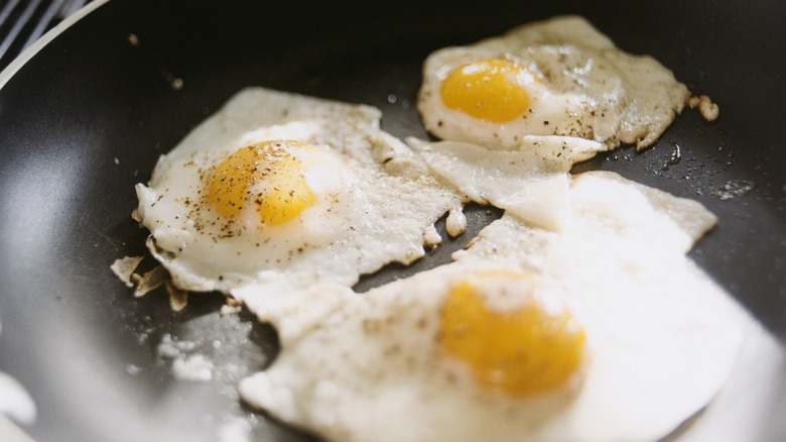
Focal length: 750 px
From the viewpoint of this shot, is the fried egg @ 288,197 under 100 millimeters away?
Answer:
no
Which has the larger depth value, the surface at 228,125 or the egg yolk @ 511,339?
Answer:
the surface at 228,125
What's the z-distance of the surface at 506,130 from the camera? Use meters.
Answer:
~0.273 meters
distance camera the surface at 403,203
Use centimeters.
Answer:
~25.5 centimeters
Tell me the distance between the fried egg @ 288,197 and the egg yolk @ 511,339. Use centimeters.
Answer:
~8.8 centimeters
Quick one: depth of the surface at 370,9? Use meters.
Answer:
~0.317 meters
